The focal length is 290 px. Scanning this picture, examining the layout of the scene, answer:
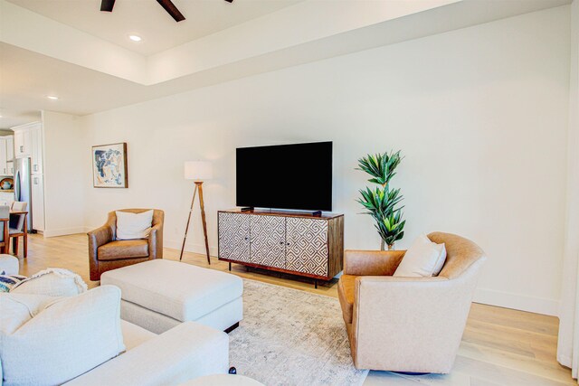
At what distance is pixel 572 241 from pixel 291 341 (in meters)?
2.04

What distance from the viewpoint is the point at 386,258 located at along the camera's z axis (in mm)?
2404

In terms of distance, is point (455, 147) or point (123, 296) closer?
point (123, 296)

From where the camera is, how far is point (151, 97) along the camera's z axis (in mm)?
5254

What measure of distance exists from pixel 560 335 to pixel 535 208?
118 centimetres

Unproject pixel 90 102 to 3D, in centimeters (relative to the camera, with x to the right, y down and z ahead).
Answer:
(-378, -172, 561)

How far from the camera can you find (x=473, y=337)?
2311mm

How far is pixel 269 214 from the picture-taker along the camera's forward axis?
3.55 m

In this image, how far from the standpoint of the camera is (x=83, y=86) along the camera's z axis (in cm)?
463

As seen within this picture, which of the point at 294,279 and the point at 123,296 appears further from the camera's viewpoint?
the point at 294,279

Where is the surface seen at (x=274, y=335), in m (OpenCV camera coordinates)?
(-0.12, 1.13, 2.32)

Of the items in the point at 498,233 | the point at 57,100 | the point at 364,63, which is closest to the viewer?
the point at 498,233

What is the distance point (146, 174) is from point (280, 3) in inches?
158

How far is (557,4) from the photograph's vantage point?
2.53 meters

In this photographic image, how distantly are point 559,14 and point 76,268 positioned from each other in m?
6.09

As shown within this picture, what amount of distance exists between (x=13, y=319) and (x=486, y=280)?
3473 millimetres

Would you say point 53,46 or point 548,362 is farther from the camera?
point 53,46

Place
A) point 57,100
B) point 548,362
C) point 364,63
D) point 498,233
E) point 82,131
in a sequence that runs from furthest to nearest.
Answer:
point 82,131, point 57,100, point 364,63, point 498,233, point 548,362

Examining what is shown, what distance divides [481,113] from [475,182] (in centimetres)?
67

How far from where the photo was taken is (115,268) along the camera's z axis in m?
3.46

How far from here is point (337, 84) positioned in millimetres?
3564

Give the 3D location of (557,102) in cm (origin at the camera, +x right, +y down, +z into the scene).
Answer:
(236, -80, 260)

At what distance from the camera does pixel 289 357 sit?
2037 millimetres
